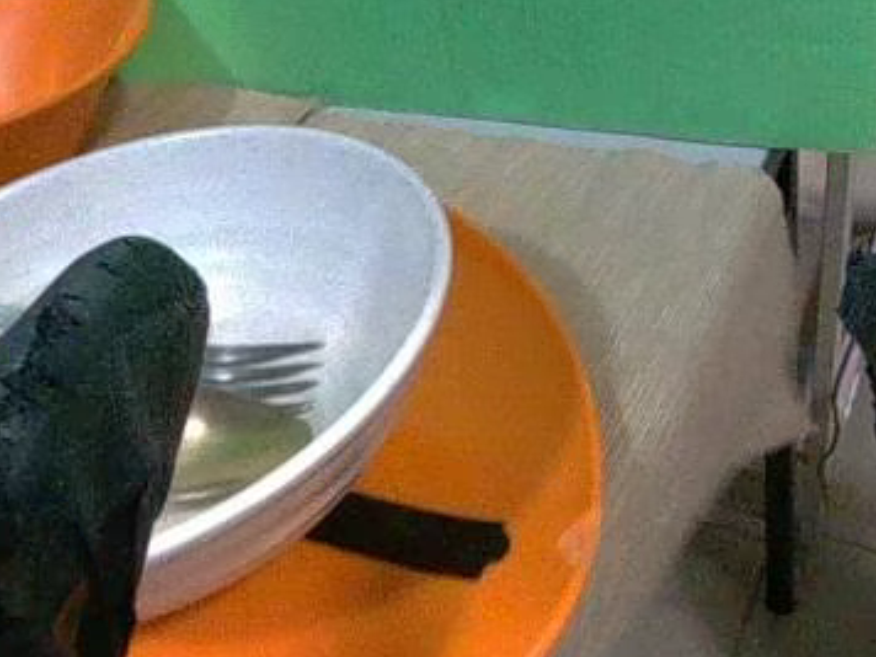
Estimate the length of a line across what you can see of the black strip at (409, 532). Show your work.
True size ~ 1.5 cm
Opposite edges: (402, 570), (415, 508)
Apparent size = sqrt((415 - 402)**2 + (570 - 508)**2) = 63 px
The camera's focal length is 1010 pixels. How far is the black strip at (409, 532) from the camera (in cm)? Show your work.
Depth = focal length * true size / apparent size = 1010 * 1.5 / 63 = 24.0 cm
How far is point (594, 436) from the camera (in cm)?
25.0
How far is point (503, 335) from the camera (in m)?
0.295
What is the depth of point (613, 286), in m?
0.328
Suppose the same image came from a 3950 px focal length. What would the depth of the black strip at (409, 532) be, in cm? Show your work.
Depth = focal length * true size / apparent size = 3950 * 1.5 / 63 = 94.0 cm
